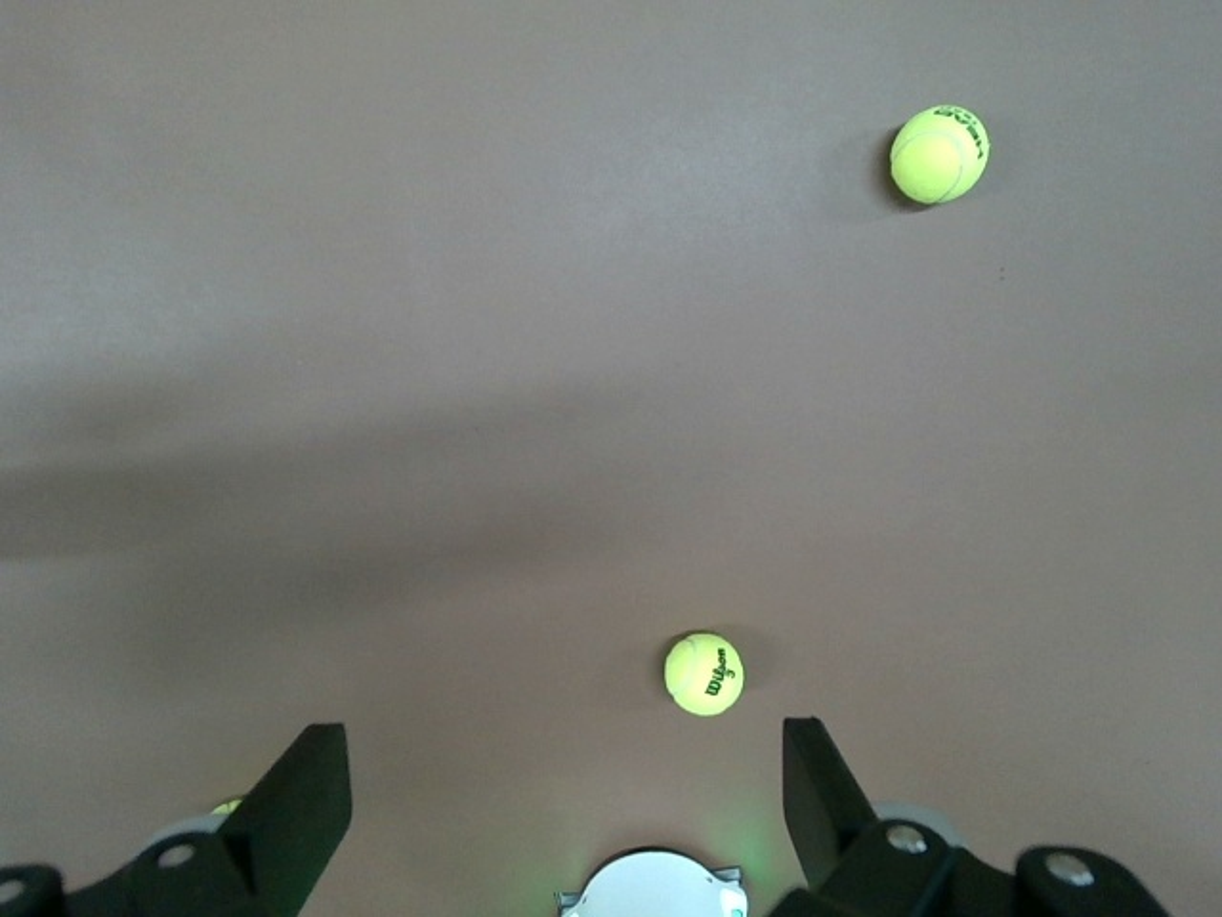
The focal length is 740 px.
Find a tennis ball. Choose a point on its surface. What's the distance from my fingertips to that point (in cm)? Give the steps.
Where the fingertips would meet: at (567, 730), depth ≈ 16.4 cm
Tennis ball: at (940, 151), depth ≈ 52.0 cm
Forward = object depth − fingertip depth = 52.0 − 16.4 = 35.6 cm
Right of the fingertips ≈ 24.1 cm
Down from the fingertips ≈ -27.9 cm
Total distance = √(forward² + right² + down²) = √(35.6² + 24.1² + (-27.9)²) = 51.3 cm
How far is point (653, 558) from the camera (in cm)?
65.5
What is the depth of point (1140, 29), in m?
0.55
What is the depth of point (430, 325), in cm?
60.3
